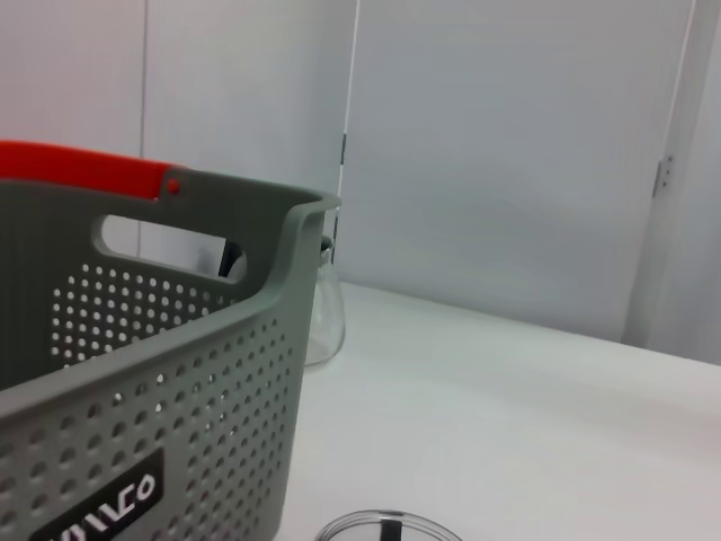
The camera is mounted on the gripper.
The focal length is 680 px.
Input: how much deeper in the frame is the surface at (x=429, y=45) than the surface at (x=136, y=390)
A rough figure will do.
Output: approximately 63 centimeters
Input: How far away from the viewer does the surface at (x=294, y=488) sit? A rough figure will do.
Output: approximately 43 centimeters
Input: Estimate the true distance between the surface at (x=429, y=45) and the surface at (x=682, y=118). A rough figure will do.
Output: approximately 31 centimeters
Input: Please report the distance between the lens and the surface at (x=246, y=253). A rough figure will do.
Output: approximately 40 centimeters
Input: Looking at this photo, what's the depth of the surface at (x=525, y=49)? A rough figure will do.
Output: approximately 82 centimeters
